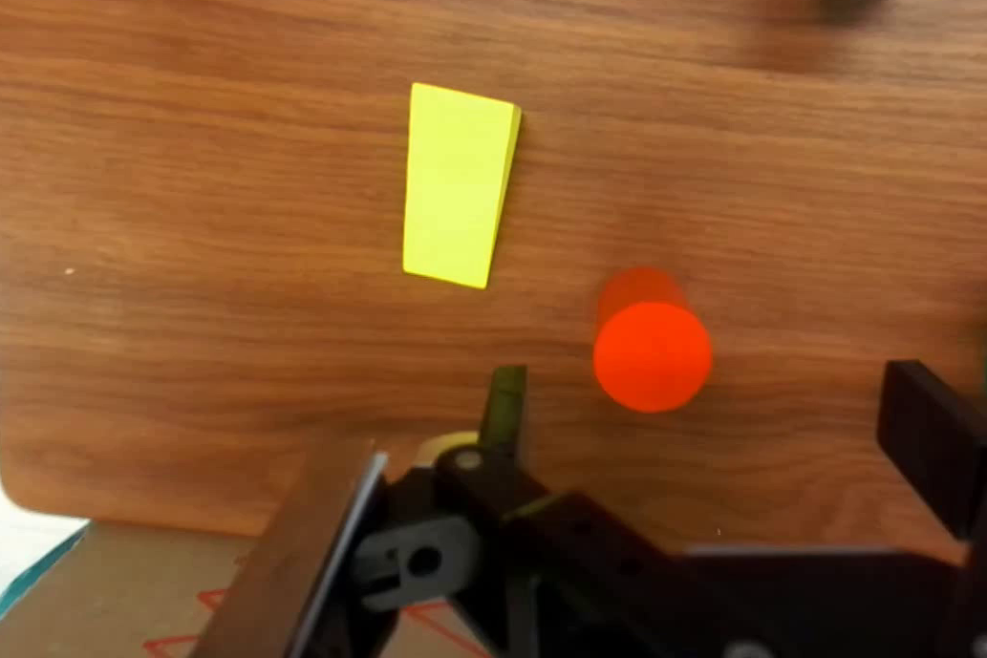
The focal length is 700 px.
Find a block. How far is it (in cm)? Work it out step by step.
Pixel: (461, 124)
Edges: (407, 177), (504, 197)
Size in the image = √((504 - 407)² + (197 - 177)²) = 99 px
Physical size ≈ 3.1 cm
Distance from the camera = focal length × physical size / size in the image = 700 × 3.1 / 99 = 21.9 cm
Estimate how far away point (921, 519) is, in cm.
26.1
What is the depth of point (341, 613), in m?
0.090
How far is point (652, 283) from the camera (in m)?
0.208
